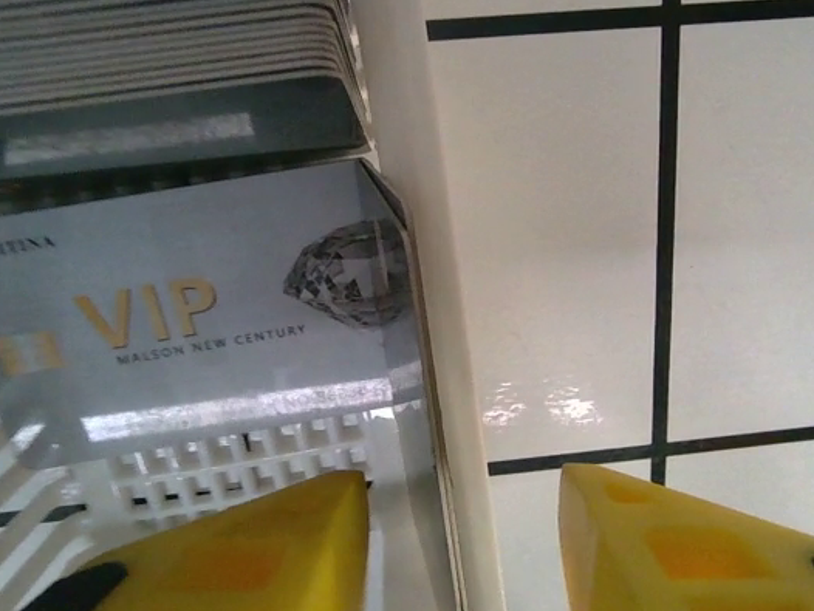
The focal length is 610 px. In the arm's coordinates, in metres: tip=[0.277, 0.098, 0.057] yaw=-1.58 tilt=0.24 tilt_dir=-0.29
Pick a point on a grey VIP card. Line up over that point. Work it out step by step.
Grey VIP card: pixel (186, 316)
Going straight down, the gripper lands at: (444, 377)
Gap right in the image ~ -0.054 m
Gap up in the image ~ 0.019 m
Image right, in the arm's axes = (cos(yaw), sin(yaw)) = (cos(-1.58), sin(-1.58)) = (-0.009, -1.000)
Image up, in the arm's axes = (-sin(yaw), cos(yaw)) = (1.000, -0.009)
Move = gap right * image right + gap up * image up = -0.054 * (-0.009, -1.000) + 0.019 * (1.000, -0.009) = (0.019, 0.054) m
New position = tip + move = (0.277, 0.098) + (0.019, 0.054) = (0.296, 0.152) m
Distance to move = sqrt(0.019**2 + 0.054**2) = 0.057 m
Lined up to begin with (within 0.02 m)? 0.057 >= 0.02, so no
